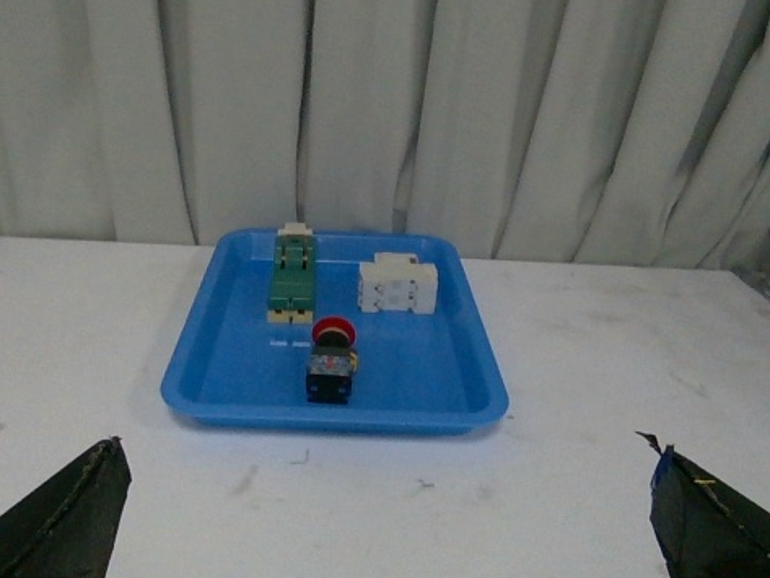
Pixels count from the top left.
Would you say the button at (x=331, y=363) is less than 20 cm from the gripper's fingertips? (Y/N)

N

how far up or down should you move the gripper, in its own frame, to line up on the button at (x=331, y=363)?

down: 22.2 cm

